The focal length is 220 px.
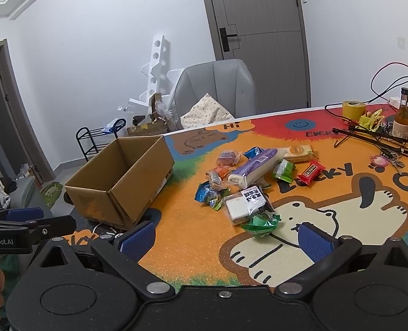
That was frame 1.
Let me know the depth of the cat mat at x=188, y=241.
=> 355 mm.
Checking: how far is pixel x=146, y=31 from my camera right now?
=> 1836 mm.
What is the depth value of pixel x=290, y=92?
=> 2059 mm.
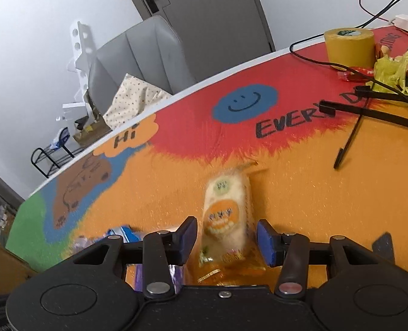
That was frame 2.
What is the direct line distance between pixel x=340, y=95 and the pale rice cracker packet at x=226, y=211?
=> 211 mm.
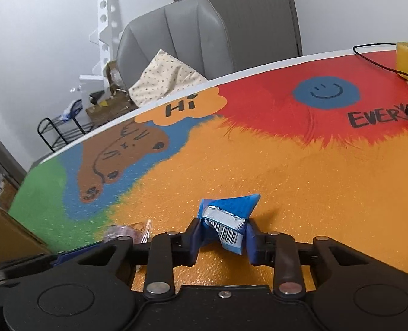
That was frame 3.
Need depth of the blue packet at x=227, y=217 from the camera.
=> 129 mm.
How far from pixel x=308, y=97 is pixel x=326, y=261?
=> 251 mm.
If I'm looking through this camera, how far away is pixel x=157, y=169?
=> 260 mm.
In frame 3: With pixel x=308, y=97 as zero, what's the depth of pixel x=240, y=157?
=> -35 mm.
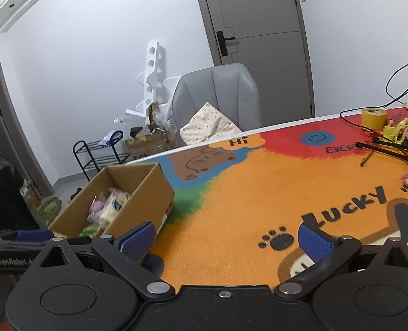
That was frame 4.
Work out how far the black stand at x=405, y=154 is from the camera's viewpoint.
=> 349 mm.
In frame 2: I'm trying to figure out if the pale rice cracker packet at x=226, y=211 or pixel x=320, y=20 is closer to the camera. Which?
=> The pale rice cracker packet at x=226, y=211.
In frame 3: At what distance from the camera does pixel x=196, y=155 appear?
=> 254 mm.
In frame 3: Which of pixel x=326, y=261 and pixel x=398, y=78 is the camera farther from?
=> Pixel x=398, y=78.
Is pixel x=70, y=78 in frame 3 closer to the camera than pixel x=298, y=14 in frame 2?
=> No.
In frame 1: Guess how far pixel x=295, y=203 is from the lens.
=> 368 mm.
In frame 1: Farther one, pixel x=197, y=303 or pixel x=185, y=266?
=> Pixel x=185, y=266.
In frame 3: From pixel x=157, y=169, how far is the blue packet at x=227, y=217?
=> 149 mm.
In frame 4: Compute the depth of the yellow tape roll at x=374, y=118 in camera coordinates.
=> 465 mm.
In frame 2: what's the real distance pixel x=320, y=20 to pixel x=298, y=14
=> 229 mm.
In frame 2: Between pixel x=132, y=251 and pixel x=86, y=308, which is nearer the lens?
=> Pixel x=86, y=308.
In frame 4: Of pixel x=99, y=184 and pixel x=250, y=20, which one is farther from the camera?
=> Pixel x=250, y=20.
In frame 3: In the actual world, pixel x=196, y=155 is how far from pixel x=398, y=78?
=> 331 mm.
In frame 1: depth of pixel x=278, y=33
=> 1764 mm.
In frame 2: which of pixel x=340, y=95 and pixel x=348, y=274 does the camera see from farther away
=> Pixel x=340, y=95.
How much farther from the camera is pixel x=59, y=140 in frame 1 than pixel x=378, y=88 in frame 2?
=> 2334 mm.
